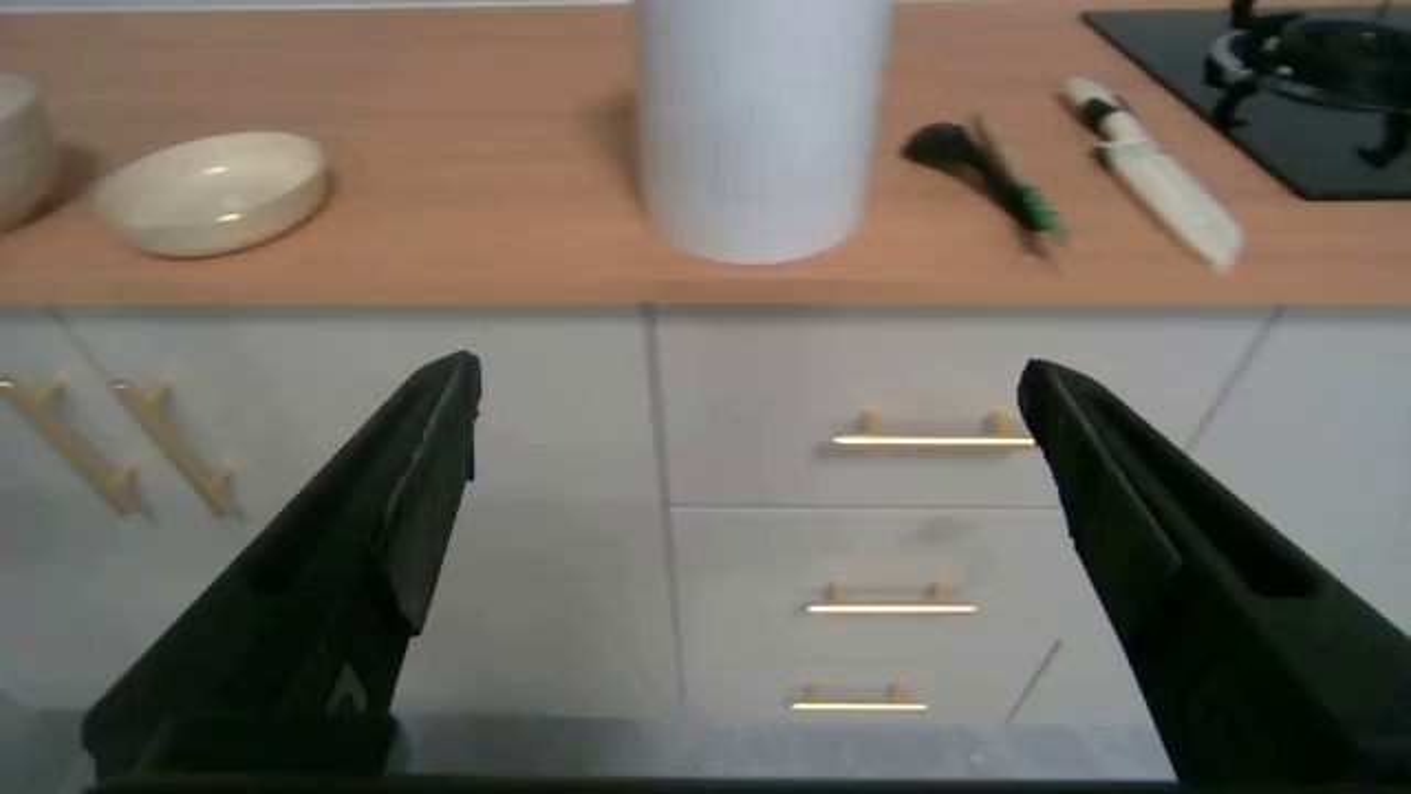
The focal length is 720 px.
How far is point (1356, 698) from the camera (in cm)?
6.4
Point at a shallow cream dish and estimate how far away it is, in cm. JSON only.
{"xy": [214, 188], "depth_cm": 48.0}
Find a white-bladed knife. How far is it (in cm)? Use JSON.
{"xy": [1149, 170], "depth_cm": 44.9}
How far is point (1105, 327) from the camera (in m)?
0.448
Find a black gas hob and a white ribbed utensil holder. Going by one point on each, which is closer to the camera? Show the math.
Black gas hob: pixel (1277, 65), depth ≈ 57.6 cm
White ribbed utensil holder: pixel (759, 122), depth ≈ 37.1 cm
Compare the depths: 37.1 < 57.6
Closer to the camera: white ribbed utensil holder
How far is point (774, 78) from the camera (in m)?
0.360
